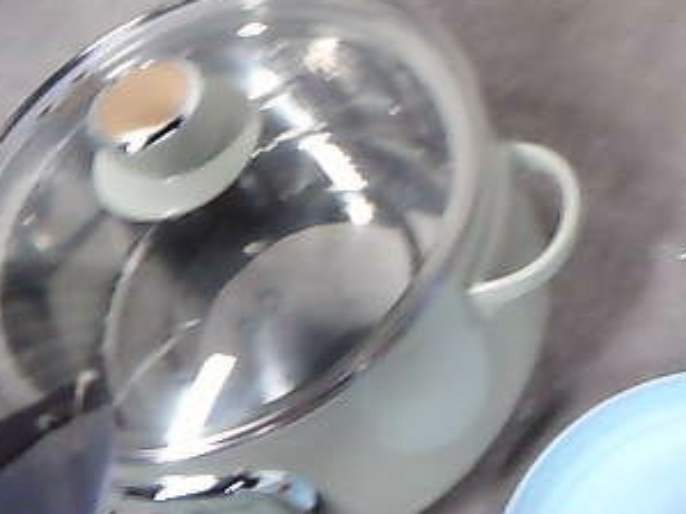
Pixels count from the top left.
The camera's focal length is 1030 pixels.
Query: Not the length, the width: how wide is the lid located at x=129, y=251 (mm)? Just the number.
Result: 196
